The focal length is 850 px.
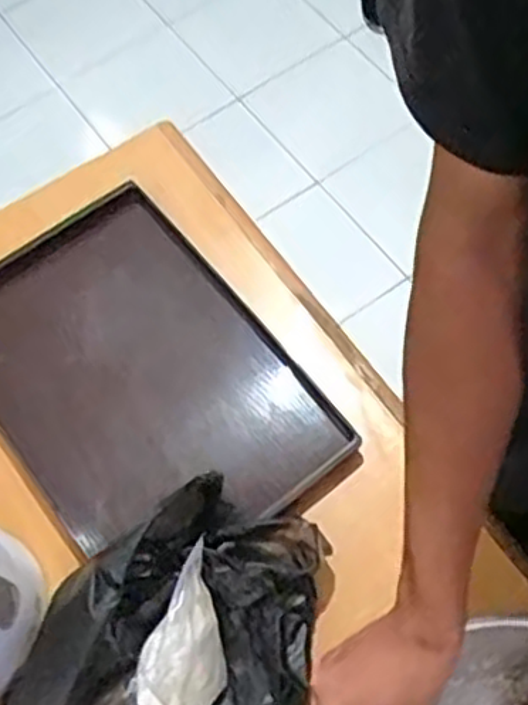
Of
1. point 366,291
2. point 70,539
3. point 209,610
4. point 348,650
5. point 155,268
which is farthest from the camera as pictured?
point 366,291

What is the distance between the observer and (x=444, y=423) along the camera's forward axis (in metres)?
0.476

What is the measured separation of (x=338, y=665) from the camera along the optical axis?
53.8cm

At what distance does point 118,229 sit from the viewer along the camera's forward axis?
2.824ft

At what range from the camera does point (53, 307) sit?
32.14 inches

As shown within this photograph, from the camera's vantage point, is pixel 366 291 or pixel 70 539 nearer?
pixel 70 539

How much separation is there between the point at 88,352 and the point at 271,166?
1.113m

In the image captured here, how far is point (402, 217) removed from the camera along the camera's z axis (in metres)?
1.685

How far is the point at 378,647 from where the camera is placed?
1.749 ft

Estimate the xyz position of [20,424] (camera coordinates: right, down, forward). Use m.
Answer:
(-0.209, 0.063, 0.751)

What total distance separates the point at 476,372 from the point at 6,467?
0.571 m

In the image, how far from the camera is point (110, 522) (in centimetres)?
71.4

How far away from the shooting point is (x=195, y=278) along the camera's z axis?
2.734ft

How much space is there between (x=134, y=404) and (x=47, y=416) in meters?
0.074

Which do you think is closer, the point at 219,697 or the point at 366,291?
the point at 219,697

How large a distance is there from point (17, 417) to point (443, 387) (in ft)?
1.390

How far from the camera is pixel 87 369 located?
2.577 feet

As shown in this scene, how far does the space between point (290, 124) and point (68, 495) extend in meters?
1.243

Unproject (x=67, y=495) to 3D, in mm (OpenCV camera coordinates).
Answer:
(-163, 120, 721)

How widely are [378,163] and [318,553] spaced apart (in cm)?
120.9

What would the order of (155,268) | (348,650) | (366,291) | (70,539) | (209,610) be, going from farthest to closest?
(366,291) → (155,268) → (70,539) → (209,610) → (348,650)

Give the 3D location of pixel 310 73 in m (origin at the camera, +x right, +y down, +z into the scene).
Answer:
(0.101, -0.607, 1.837)
